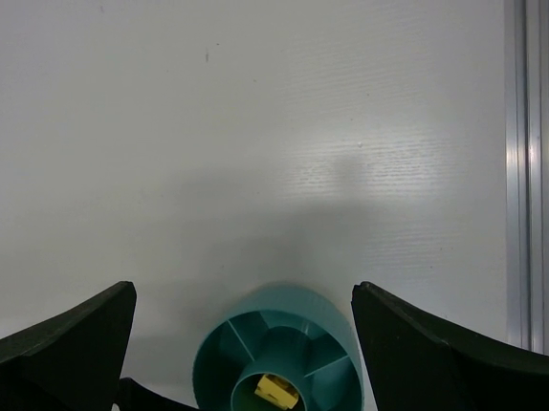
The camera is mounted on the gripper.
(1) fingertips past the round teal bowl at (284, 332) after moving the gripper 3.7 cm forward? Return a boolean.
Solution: false
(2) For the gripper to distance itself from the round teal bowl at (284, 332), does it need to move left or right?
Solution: left
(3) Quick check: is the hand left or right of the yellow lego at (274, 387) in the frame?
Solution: left
